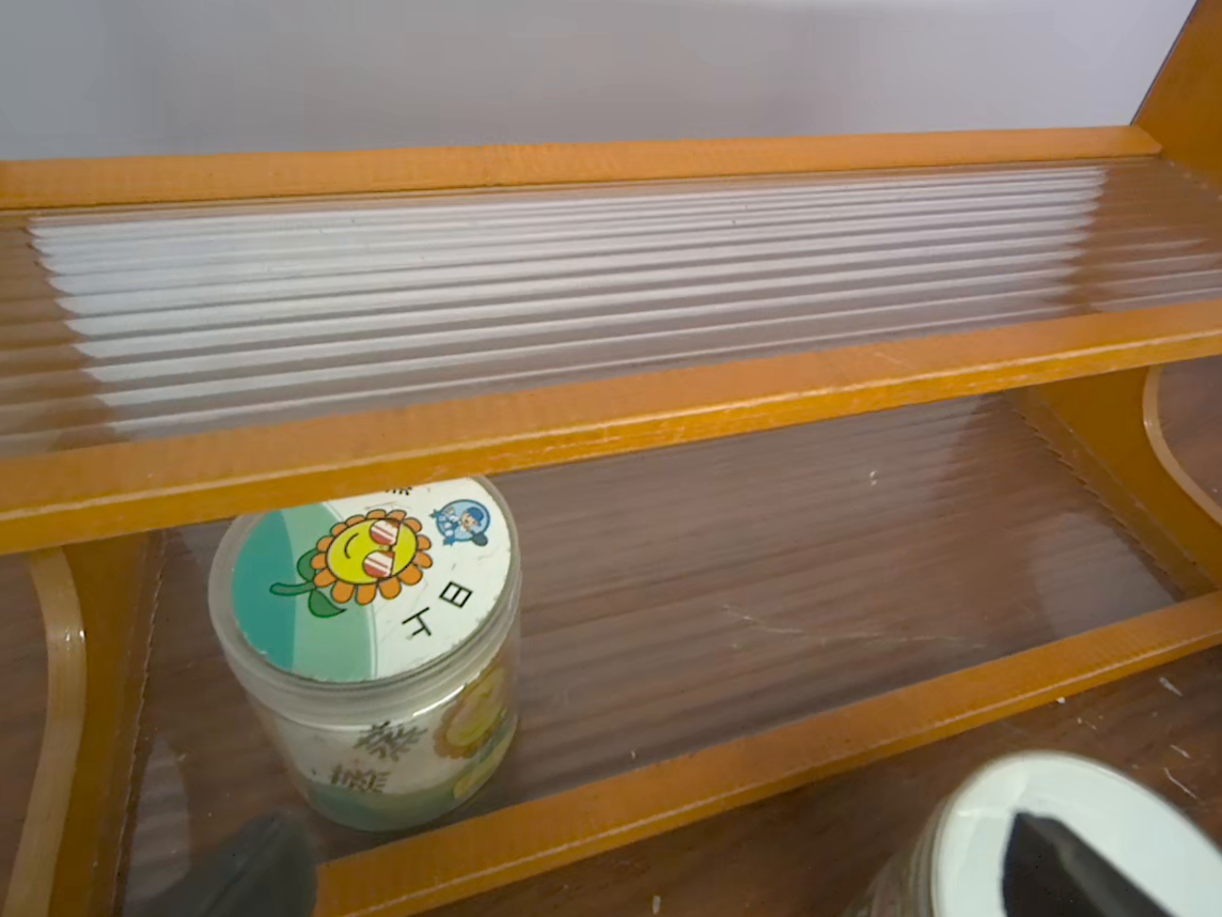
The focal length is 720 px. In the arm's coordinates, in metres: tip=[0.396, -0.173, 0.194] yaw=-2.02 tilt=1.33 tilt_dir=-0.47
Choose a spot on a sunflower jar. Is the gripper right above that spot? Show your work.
Sunflower jar: pixel (363, 594)
Where the gripper would land: (630, 900)
Offset right in the picture ~ -0.070 m
Offset up in the picture ~ 0.082 m
Picture right, in the arm's axes = (cos(yaw), sin(yaw)) = (cos(-2.02), sin(-2.02)) = (-0.434, -0.901)
Picture up, in the arm's axes = (-sin(yaw), cos(yaw)) = (0.901, -0.434)
Move = offset right * picture right + offset up * picture up = -0.070 * (-0.434, -0.901) + 0.082 * (0.901, -0.434) = (0.104, 0.027) m
New position = tip + move = (0.396, -0.173) + (0.104, 0.027) = (0.500, -0.146) m
Distance to move = sqrt(0.104**2 + 0.027**2) = 0.107 m
Lined up (within 0.02 m)? 0.107 >= 0.02, so no
